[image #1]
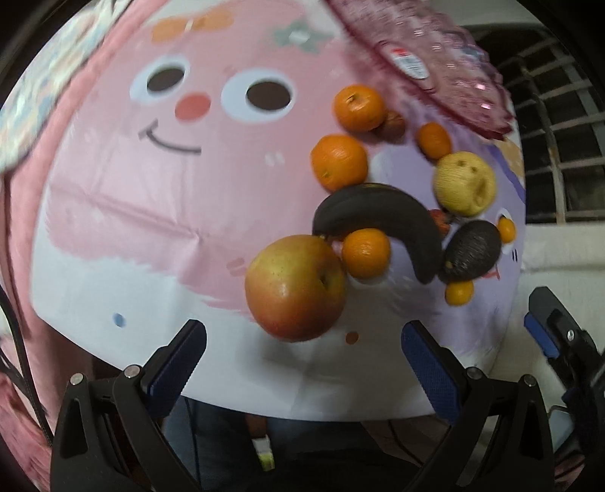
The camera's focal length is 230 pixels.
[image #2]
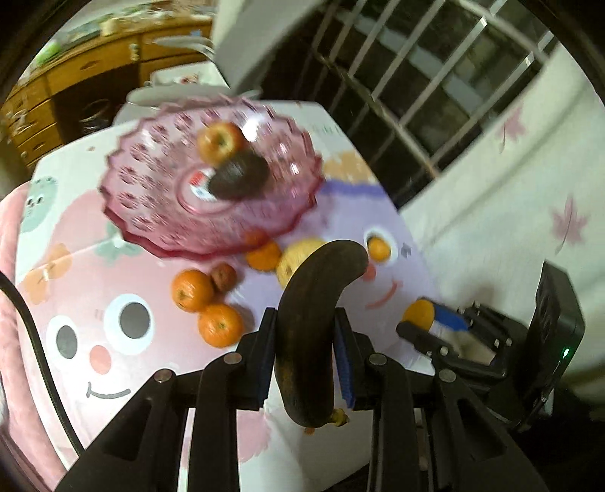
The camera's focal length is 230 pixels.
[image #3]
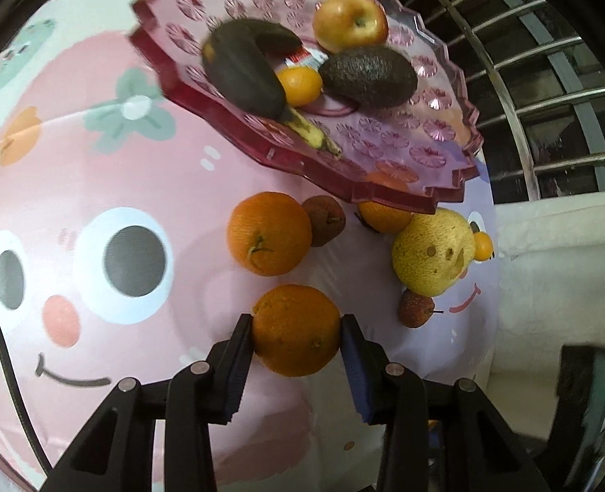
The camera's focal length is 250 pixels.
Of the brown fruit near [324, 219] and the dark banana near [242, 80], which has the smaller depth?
the dark banana

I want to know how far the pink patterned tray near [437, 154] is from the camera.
0.161 m

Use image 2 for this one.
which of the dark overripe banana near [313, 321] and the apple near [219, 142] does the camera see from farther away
the apple

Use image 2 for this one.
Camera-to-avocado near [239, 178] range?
0.273 m

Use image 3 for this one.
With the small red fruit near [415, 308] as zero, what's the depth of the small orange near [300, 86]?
-0.038 m

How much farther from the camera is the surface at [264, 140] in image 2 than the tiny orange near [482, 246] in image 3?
0.098 m

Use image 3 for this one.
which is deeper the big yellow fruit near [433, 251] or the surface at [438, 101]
the surface at [438, 101]

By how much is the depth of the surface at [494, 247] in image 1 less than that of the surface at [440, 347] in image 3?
0.058 m

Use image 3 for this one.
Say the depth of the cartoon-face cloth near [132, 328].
0.116 m

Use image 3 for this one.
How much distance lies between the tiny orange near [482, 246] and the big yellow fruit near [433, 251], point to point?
0.147 m

